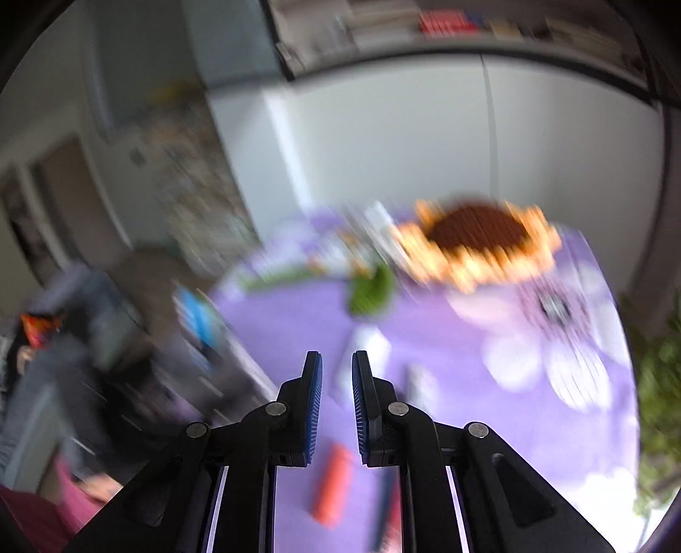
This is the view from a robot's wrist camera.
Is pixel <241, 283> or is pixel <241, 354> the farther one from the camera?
It would be pixel <241, 283>.
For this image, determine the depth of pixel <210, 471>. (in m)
I'd say 0.053 metres.
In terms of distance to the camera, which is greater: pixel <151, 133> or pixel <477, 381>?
Pixel <151, 133>, it's more distant.
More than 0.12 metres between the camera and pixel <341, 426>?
Yes.
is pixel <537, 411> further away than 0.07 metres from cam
Yes.
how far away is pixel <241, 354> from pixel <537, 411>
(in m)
Somewhere around 0.254 metres.
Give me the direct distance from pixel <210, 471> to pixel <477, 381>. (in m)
Somewhere around 0.223 metres.
